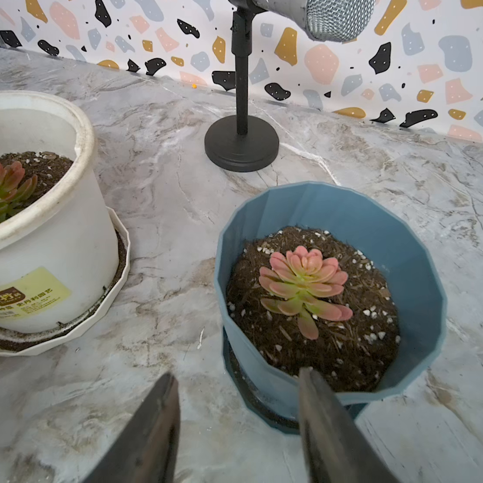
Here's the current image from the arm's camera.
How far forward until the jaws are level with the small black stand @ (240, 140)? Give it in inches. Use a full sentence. The gripper's remaining advance to be level with the small black stand @ (240, 140) is 14 in.
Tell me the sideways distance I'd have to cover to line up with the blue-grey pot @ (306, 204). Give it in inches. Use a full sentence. Compared with the fingertips, the blue-grey pot @ (306, 204) sits off to the side by 2 in to the right.
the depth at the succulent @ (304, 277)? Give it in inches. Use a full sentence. Looking through the camera, the succulent @ (304, 277) is about 8 in away.
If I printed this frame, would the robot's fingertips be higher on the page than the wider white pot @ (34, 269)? No.
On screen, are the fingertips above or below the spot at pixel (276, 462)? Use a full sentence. The fingertips appear above the spot at pixel (276, 462) in the image.
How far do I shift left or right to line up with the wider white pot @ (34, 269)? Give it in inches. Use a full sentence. The off-center distance of the wider white pot @ (34, 269) from the gripper centerline is 6 in to the left.
